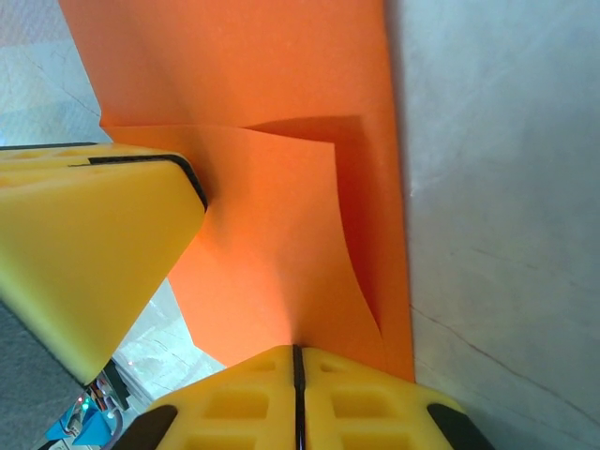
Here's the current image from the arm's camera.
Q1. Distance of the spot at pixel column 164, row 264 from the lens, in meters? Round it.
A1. approx. 0.07 m

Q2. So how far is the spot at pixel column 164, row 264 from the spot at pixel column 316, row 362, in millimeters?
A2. approx. 38 mm

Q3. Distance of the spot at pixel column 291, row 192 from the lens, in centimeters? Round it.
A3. approx. 7 cm

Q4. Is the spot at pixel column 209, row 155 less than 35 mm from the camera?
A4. no

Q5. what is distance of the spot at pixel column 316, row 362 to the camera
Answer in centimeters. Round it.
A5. approx. 8 cm

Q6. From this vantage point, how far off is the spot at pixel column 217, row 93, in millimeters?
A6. approx. 69 mm

